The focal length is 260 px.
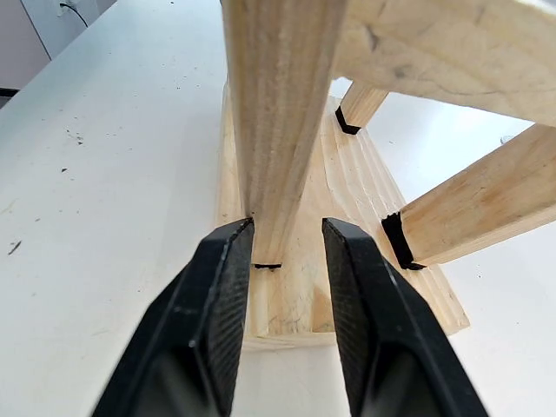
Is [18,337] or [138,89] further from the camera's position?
[138,89]

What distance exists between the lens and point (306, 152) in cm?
7.3

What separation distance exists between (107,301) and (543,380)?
0.844 ft

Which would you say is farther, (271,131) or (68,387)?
(68,387)

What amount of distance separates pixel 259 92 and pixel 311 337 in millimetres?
111

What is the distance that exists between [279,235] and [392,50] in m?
0.072

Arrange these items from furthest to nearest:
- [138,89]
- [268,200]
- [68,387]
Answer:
[138,89] → [68,387] → [268,200]

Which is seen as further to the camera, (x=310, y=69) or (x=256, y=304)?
(x=256, y=304)

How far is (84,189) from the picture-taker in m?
0.179

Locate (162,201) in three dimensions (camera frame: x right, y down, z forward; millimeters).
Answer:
(-86, -10, 185)

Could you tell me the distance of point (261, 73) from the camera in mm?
57

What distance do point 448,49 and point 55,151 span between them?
24.8 cm

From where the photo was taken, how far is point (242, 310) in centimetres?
7.7

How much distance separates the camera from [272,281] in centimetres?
13.0

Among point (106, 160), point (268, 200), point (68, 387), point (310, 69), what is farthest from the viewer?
point (106, 160)

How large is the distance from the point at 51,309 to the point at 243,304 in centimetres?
11.8

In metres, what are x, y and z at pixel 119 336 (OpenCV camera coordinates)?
(-0.081, 0.060, 0.129)

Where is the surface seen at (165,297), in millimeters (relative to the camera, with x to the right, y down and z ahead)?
(-29, 20, 63)

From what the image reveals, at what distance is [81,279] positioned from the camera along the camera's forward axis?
0.469 ft

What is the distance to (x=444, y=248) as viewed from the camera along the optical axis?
141mm

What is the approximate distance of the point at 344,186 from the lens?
192 millimetres

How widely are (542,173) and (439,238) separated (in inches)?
2.12

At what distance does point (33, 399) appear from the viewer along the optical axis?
0.109 metres
